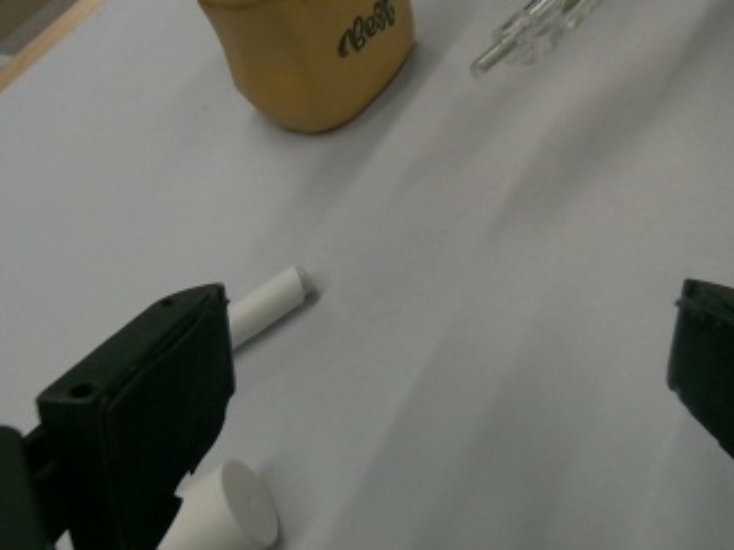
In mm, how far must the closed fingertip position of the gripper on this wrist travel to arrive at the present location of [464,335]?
43

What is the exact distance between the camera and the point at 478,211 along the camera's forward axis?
17.2 cm

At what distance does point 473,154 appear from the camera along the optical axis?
186 millimetres

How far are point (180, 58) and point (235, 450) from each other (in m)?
0.23

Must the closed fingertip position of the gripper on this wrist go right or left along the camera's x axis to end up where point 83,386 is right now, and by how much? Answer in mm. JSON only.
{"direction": "left", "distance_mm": 53}

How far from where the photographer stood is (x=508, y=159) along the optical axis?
180 mm

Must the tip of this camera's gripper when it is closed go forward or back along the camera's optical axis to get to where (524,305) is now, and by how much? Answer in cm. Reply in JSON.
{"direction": "forward", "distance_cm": 3.8}

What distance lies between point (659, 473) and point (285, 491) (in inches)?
3.94

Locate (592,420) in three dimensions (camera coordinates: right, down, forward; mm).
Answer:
(60, 39, 127)

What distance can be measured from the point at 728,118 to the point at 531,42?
0.08 m

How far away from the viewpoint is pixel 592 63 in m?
0.19

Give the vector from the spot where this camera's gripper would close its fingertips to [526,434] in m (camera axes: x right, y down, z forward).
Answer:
(0.025, 0.037, 0.020)

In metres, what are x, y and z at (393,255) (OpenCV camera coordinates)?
(0.010, -0.007, 0.175)

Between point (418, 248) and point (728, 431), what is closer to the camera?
point (728, 431)

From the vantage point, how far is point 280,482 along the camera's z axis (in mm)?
147

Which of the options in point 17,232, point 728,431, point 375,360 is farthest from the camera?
point 17,232

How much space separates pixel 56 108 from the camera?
0.30 meters

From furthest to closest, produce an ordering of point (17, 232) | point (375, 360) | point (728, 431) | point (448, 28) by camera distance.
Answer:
1. point (17, 232)
2. point (448, 28)
3. point (375, 360)
4. point (728, 431)

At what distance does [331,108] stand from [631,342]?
14.0cm

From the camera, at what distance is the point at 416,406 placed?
14.5cm

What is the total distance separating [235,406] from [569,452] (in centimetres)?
10.3

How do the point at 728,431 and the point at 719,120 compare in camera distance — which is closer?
the point at 728,431

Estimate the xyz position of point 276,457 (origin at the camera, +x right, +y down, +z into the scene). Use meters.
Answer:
(-0.027, 0.055, 0.151)

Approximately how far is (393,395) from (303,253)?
67 mm

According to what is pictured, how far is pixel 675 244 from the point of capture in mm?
144

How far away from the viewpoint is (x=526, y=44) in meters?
0.14

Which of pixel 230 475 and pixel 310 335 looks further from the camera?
pixel 310 335
